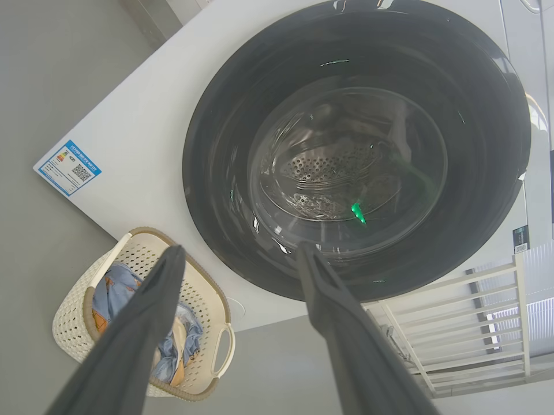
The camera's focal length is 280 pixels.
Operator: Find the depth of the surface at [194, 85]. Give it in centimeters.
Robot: 35.6
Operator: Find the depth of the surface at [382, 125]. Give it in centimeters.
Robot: 42.8
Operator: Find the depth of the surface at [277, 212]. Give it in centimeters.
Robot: 53.2
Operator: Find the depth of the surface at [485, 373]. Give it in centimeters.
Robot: 220.1
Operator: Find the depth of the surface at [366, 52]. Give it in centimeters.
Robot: 32.9
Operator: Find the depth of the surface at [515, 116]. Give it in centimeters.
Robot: 35.8
